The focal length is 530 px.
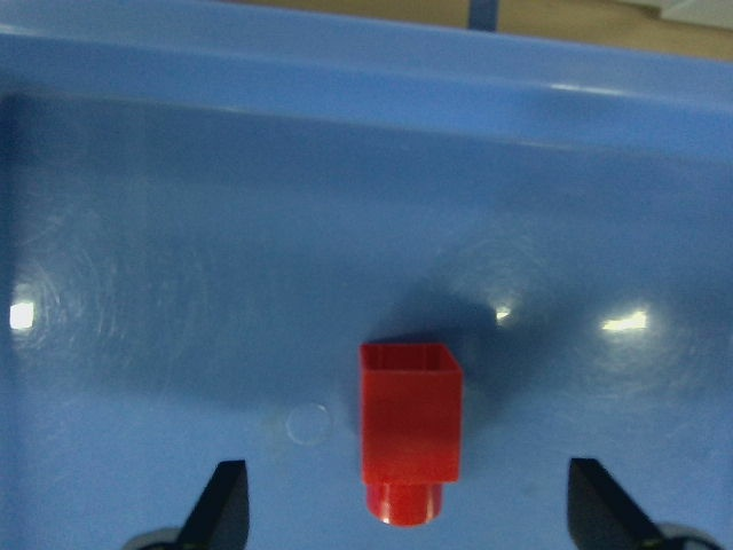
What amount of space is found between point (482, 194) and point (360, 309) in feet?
0.197

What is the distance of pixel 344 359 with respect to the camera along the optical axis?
195 mm

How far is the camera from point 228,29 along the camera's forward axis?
13.4 centimetres

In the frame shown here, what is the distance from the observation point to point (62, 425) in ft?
0.633

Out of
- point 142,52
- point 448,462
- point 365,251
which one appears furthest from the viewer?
point 365,251

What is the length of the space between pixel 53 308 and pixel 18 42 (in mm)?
89

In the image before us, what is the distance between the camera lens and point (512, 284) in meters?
0.194

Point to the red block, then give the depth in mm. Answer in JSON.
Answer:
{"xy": [411, 425], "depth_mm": 163}

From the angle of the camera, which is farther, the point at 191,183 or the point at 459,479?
the point at 459,479

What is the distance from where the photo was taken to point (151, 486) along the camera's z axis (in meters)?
0.199

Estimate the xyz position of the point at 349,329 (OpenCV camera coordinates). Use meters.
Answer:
(-0.008, 0.020, 0.193)

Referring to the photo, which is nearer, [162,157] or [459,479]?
[162,157]

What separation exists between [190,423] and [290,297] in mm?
60

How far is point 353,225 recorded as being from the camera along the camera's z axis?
7.37 inches

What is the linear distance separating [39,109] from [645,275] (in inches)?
8.63

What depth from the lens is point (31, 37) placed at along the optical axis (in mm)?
134

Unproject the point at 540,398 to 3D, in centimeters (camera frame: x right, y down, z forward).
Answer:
(6.4, 4.7, 20.2)

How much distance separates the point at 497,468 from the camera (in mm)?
206
